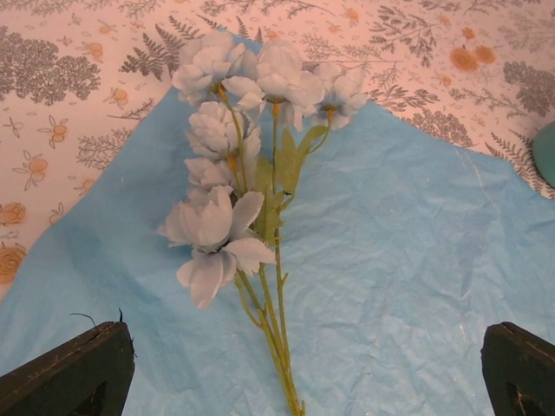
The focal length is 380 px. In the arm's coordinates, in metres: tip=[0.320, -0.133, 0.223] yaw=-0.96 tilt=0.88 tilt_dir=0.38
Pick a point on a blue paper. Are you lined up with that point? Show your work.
Blue paper: at (431, 253)
Spot straight below the gripper: (237, 362)
Offset right in the picture ≈ 0.180 m
Offset up in the picture ≈ 0.098 m
Picture right, in the arm's axes = (cos(yaw), sin(yaw)) = (cos(-0.96), sin(-0.96)) = (0.574, -0.819)
Picture up, in the arm's axes = (-sin(yaw), cos(yaw)) = (0.819, 0.574)
Move = offset right × picture right + offset up × picture up = 0.180 × (0.574, -0.819) + 0.098 × (0.819, 0.574) = (0.184, -0.091) m
New position = tip + move = (0.320, -0.133) + (0.184, -0.091) = (0.504, -0.224) m
Distance to move = √(0.184² + (-0.091)²) = 0.205 m
Lined up (within 0.02 m)? 0.205 ≥ 0.02, so no
